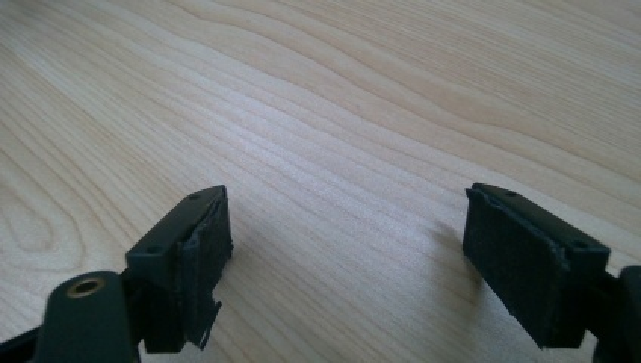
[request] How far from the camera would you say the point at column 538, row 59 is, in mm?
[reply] About 146 millimetres from the camera.
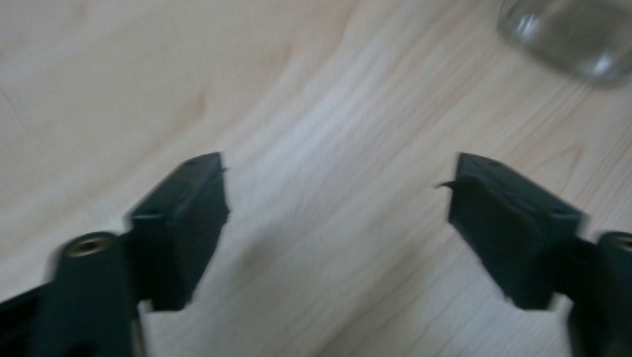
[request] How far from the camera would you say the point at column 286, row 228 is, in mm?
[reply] About 119 millimetres from the camera.
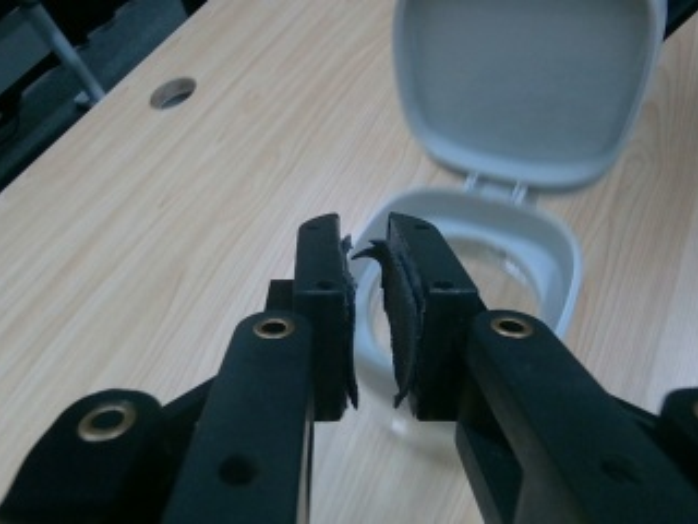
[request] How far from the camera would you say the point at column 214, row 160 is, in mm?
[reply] About 382 millimetres from the camera.
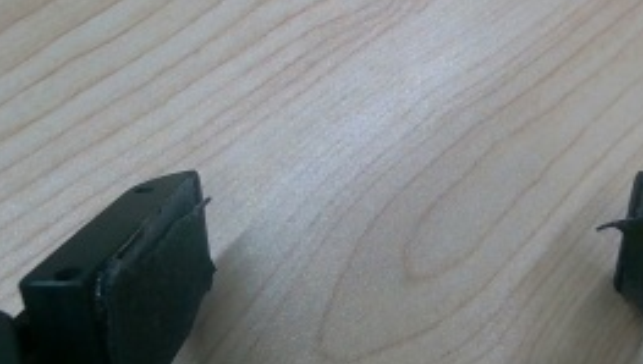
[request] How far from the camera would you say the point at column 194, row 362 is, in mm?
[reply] About 97 millimetres from the camera.
